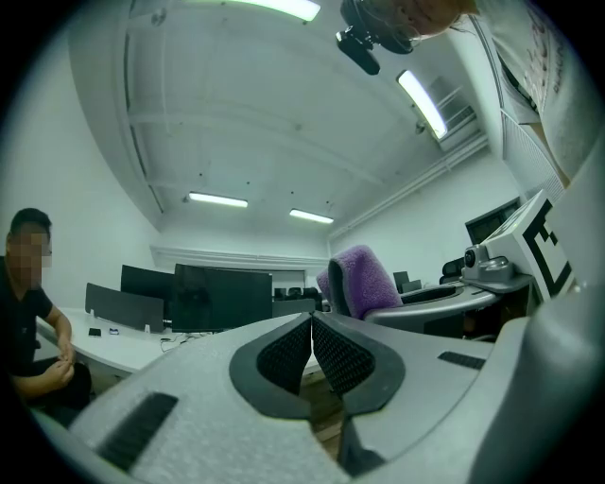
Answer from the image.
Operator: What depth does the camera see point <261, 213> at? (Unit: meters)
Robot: 3.9 m
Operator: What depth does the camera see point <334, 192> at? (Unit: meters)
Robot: 3.4 m
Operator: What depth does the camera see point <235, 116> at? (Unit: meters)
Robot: 1.7 m
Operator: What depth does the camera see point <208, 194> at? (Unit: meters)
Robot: 2.4 m
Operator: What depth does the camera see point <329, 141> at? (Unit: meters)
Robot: 2.2 m
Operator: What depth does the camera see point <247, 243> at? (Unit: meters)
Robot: 3.7 m
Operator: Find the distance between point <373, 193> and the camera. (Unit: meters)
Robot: 3.5 m
